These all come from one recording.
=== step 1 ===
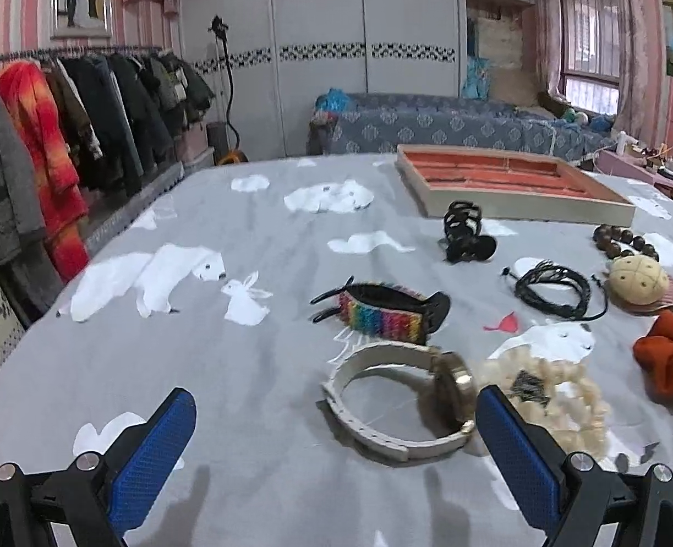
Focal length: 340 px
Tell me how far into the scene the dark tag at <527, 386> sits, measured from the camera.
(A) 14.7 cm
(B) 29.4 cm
(A)

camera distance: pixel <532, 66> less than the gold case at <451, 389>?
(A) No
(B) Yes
(A)

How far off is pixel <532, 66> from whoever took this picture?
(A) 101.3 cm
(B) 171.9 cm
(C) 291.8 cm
(C)

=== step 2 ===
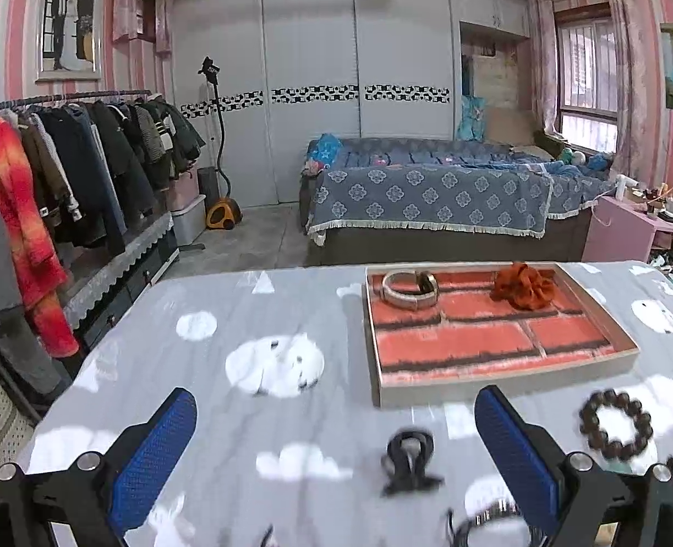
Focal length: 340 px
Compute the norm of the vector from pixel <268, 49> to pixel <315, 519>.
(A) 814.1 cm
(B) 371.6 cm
(B)

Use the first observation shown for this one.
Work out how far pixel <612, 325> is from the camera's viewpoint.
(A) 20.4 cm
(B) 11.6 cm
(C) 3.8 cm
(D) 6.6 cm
(A)

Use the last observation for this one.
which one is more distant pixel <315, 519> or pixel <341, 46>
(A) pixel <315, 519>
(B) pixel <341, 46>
(B)

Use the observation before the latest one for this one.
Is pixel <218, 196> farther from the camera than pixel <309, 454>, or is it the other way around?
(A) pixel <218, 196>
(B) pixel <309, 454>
(A)

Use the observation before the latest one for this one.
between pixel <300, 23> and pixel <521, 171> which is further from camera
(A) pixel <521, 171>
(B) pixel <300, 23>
(B)

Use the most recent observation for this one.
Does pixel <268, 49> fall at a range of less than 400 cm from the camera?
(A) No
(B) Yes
(B)

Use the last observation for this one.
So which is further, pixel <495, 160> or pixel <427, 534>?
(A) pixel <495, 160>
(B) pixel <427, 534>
(A)

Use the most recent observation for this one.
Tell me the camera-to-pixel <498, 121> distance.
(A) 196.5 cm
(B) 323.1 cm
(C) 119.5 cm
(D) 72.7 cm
(B)

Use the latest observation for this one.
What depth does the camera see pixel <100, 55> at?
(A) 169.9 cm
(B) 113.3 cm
(A)

